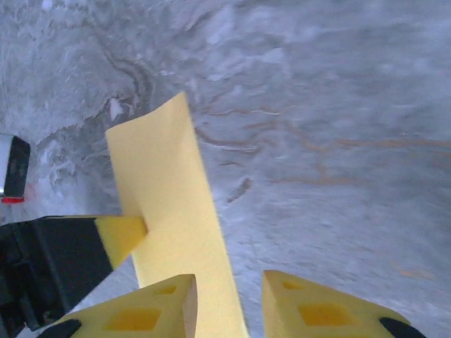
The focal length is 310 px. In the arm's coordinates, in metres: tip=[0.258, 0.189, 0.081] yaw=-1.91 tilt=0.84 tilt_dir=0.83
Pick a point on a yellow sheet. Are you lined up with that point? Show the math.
Yellow sheet: pixel (164, 187)
Spot straight below the gripper: (332, 232)
Offset right in the image ≈ -0.131 m
Offset up in the image ≈ 0.004 m
Image right, in the arm's axes = (cos(yaw), sin(yaw)) = (cos(-1.91), sin(-1.91)) = (-0.333, -0.943)
Image up, in the arm's axes = (-sin(yaw), cos(yaw)) = (0.943, -0.333)
Move = offset right × image right + offset up × image up = -0.131 × (-0.333, -0.943) + 0.004 × (0.943, -0.333) = (0.047, 0.122) m
New position = tip + move = (0.258, 0.189) + (0.047, 0.122) = (0.305, 0.311) m
Length of the move = √(0.047² + 0.122²) = 0.131 m
Lined up (within 0.02 m)? 0.131 ≥ 0.02, so no
